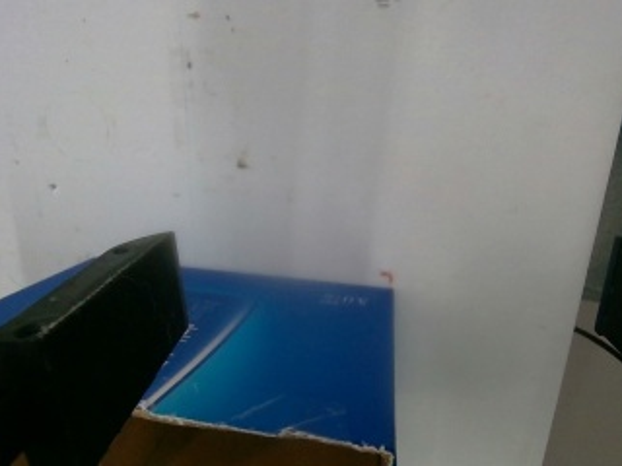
Q1. Compute the norm of the vector from the carton @ [275, 358] to the spot at [321, 175]. Tell me briefly.
A1. Close to 13 cm.

Q2. Tell me which of the spot at [378, 24] and the carton @ [275, 358] sits nearer to the lens. Tell me briefly.
A2. Should be the carton @ [275, 358].

Q3. Give the 3D distance separating the spot at [195, 136] and the spot at [597, 51]. Tell me briefly.
A3. Around 27 cm.

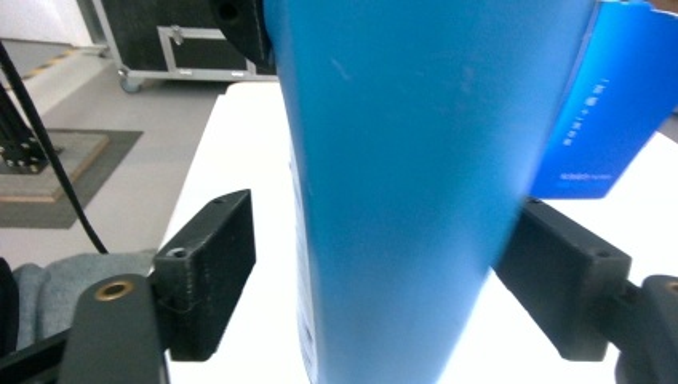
Q4. Compute the norm of the vector from the spot at [578, 84] to the blue box @ [608, 112]. Tell me briefly.
A4. Close to 4 cm.

Q5. Tell me which of the blue box @ [608, 112] and the spot at [595, 210] sits nearer to the lens. Tell me briefly.
A5. Should be the blue box @ [608, 112].

Q6. Give the 3D distance separating the spot at [595, 210] and the spot at [69, 104]. Tell me briefly.
A6. Around 205 cm.

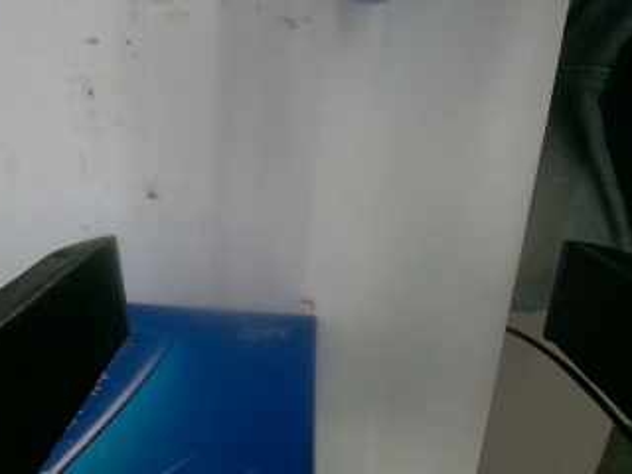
Q7. Compute the norm of the vector from the spot at [263, 34] to the blue box @ [200, 394]. Tell me briefly.
A7. Close to 21 cm.

Q8. Tell me which of the blue box @ [200, 394] and the spot at [540, 237] sits nearer to the lens. Tell me briefly.
A8. Should be the blue box @ [200, 394].

Q9. Give the 3D distance separating the white mat @ [269, 149] and the spot at [48, 378]. Tell me briefly.
A9. Around 22 cm.

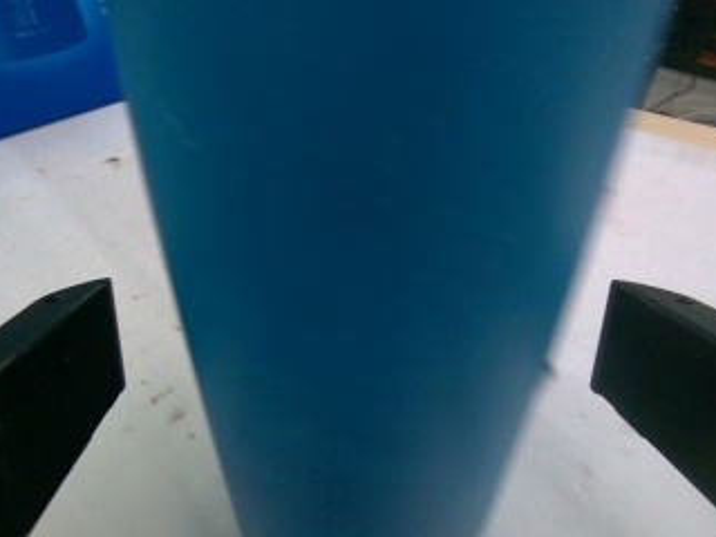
Q10. Compute the norm of the vector from the spot at [625, 330] to the spot at [74, 504]. Tell me briefly.
A10. Close to 14 cm.

Q11. Tell me which of the spot at [567, 341] and the spot at [112, 139] sits nearer to the lens. Tell me briefly.
A11. Should be the spot at [567, 341].

Q12. Give the 3D distance separating the spot at [567, 341] and the spot at [694, 146]. Tell me briefly.
A12. Around 20 cm.

